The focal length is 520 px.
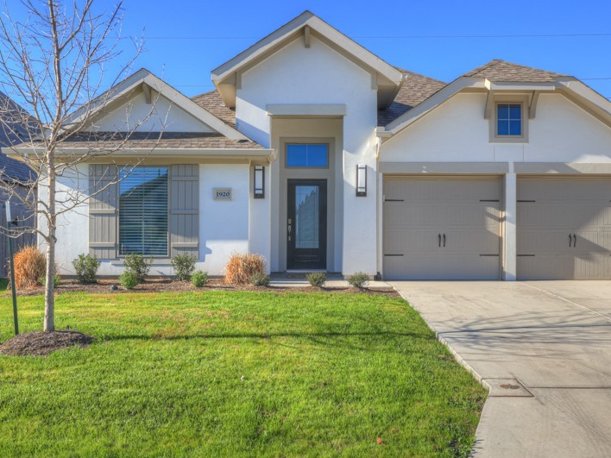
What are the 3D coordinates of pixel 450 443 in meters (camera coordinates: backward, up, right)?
(-3.64, -1.52, 1.03)

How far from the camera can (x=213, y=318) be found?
723 centimetres

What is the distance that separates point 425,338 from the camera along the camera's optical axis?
6404mm

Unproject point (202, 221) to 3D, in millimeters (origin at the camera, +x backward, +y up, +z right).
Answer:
(-11439, 174, -2250)

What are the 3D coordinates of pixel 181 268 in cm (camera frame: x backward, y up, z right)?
(-1103, -83, -260)

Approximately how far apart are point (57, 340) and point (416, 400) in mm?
4051

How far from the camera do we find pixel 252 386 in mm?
4656

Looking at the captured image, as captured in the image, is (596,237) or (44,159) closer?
(44,159)

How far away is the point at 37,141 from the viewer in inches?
454

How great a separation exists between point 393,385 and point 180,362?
2162mm

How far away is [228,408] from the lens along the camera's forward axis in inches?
165

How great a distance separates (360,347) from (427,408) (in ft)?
5.83

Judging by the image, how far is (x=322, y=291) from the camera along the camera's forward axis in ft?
32.1

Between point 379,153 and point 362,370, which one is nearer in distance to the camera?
point 362,370

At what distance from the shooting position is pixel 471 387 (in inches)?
186

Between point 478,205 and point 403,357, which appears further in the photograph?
point 478,205

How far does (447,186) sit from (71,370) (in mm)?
9168

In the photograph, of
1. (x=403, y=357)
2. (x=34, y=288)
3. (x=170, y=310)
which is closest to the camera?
(x=403, y=357)

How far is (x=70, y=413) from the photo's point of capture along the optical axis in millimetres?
4159

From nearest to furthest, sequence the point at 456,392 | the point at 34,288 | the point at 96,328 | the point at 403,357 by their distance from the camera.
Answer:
the point at 456,392 < the point at 403,357 < the point at 96,328 < the point at 34,288

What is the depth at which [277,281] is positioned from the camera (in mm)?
10934

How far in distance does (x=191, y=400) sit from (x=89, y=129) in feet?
27.6

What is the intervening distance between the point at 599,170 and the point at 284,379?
33.2ft
